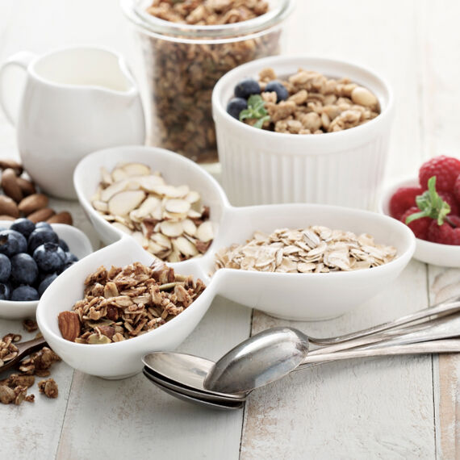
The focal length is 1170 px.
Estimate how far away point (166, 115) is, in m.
0.644
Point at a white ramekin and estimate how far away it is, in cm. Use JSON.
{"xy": [303, 153], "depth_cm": 57.2}
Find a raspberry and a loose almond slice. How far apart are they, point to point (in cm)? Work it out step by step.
Raspberry: at (403, 200), depth ≈ 59.2 cm
Loose almond slice: at (125, 202), depth ≈ 58.0 cm
Offset in the image plane ≈ 14.0 cm
Depth offset = 59.2 − 58.0 = 1.2 cm
Straight-line distance = √(offset in the image plane² + depth offset²) = √(14.0² + 1.2²) = 14.1 cm
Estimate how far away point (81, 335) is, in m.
0.502
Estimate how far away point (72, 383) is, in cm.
51.7
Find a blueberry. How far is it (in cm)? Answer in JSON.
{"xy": [49, 257], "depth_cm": 54.4}
